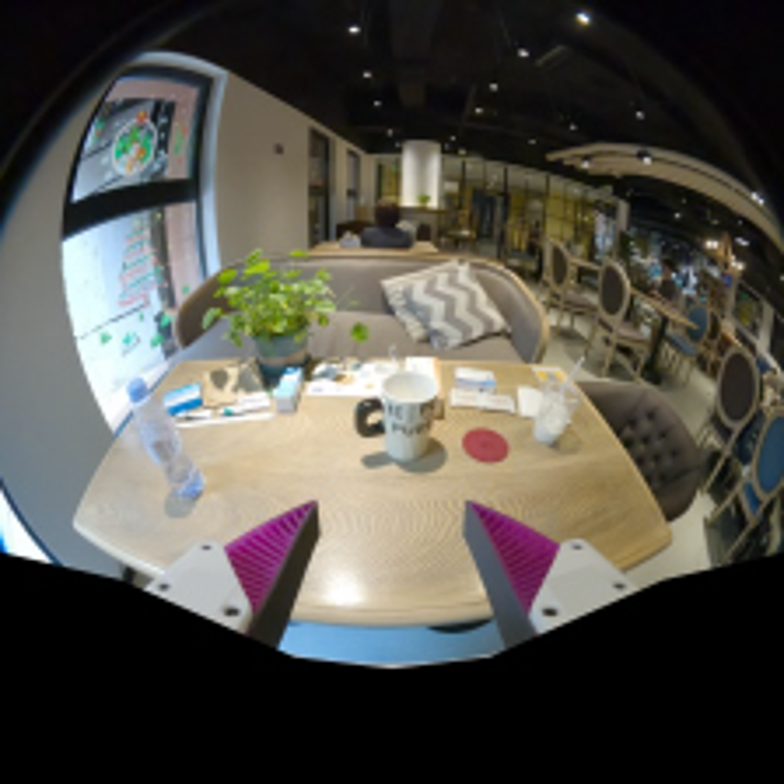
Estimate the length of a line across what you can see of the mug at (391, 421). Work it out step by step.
Physical size ≈ 13.3 cm
Opposite edges: (386, 451), (402, 372)
Size in the image = sqrt((402 - 386)^2 + (451 - 372)^2) = 81 px
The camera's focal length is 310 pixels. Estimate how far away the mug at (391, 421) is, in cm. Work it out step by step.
Distance = focal length * physical size / size in the image = 310 * 13.3 / 81 = 50.9 cm
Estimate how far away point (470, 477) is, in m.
0.483
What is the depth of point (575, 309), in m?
2.639
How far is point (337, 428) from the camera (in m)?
0.575
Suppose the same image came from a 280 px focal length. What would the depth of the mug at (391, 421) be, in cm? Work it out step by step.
Distance = focal length * physical size / size in the image = 280 * 13.3 / 81 = 46.0 cm
